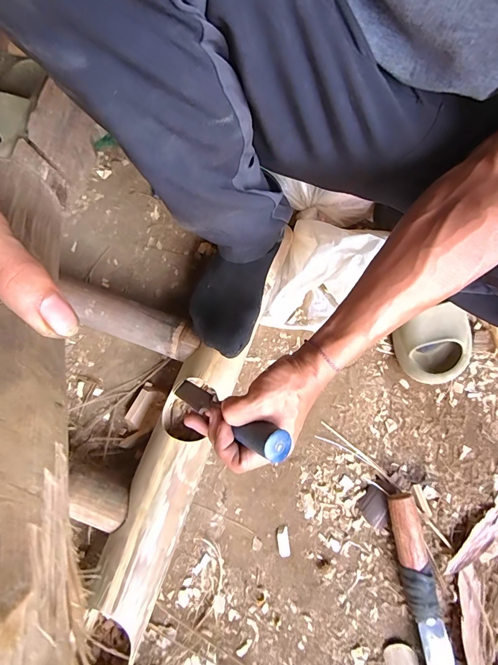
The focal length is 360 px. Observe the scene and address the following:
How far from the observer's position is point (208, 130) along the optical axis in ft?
0.790

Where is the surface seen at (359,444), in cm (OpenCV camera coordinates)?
(16.1, 16.2, 51.7)

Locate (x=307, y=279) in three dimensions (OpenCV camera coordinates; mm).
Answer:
(79, -72, 482)

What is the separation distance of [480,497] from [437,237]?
0.414m

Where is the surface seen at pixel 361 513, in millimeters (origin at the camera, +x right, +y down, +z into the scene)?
(153, 244, 484)

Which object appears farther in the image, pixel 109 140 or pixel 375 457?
pixel 109 140

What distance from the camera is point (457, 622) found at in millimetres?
446

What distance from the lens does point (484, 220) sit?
254mm

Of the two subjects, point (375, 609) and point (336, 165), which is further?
point (375, 609)

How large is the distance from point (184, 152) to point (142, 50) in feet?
0.265

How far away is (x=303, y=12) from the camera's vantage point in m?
0.208

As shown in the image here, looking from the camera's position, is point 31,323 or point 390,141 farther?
point 390,141

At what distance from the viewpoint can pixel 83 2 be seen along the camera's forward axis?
0.149 metres

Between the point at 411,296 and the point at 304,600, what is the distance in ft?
1.351

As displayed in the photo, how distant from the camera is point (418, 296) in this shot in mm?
287

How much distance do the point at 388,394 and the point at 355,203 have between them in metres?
0.290

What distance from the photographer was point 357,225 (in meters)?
0.595

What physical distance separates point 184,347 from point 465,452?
43.0cm

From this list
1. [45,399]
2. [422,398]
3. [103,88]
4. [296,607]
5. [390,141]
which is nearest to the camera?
[45,399]

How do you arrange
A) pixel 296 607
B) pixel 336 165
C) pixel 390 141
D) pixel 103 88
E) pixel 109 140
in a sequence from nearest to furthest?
pixel 103 88
pixel 390 141
pixel 336 165
pixel 296 607
pixel 109 140

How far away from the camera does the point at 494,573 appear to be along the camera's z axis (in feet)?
1.526

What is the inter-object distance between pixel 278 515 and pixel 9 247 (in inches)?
18.04

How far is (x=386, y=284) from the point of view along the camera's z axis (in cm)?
29.2
